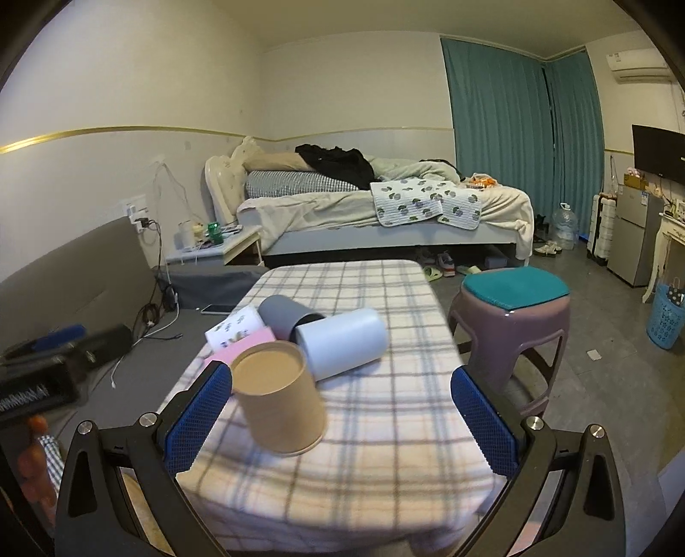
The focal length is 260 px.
Prompt: What's the distance to the surface at (439, 141) from the camera position? Roughly is fine. Spell it out.
Response: one hundred inches

Prompt: Say the depth of the surface at (456, 489). Roughly is fine. Spell it out.
Response: six inches

Prompt: Camera-to-surface at (269, 181) range? Roughly is fine. Spell it out.
Response: sixty-seven inches

Prompt: closer one? the surface at (267, 438) / the surface at (339, 513)
Response: the surface at (339, 513)

Prompt: Figure out the depth difference between the surface at (288, 259) and the closer surface at (233, 293)
Roughly is fine. Spell it out.
Response: thirty-two inches

Prompt: So how far is the surface at (267, 438) from the surface at (339, 513)? Roughly is fine. Spell it out.
Response: four inches

Prompt: Measure the surface at (288, 259) to the surface at (269, 181), straight line. Roughly is fine. Spell it out.
Response: twenty-three inches

